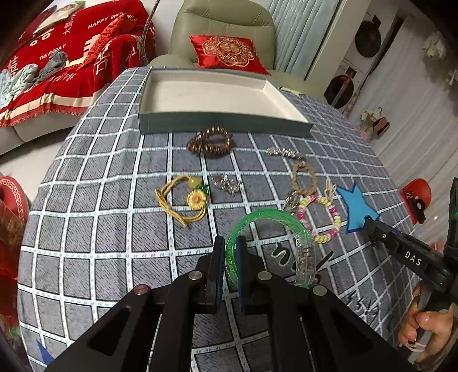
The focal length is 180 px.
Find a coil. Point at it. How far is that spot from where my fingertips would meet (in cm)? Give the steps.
Where the fingertips would meet: at (230, 241), depth ≈ 13.1 cm
Coil: at (210, 142), depth ≈ 22.7 cm
Forward = object depth − fingertip depth = 22.7 − 13.1 = 9.6 cm
Right of the fingertips ≈ -2.7 cm
Down from the fingertips ≈ -10.6 cm
Distance = √(forward² + right² + down²) = √(9.6² + (-2.7)² + (-10.6)²) = 14.6 cm
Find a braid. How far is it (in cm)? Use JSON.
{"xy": [305, 179], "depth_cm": 23.5}
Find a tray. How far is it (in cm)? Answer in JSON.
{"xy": [223, 124], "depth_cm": 23.5}
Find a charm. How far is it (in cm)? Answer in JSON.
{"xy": [226, 183], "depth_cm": 19.2}
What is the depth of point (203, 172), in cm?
19.4
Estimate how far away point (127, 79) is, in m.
0.297
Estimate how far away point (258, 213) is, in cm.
14.0
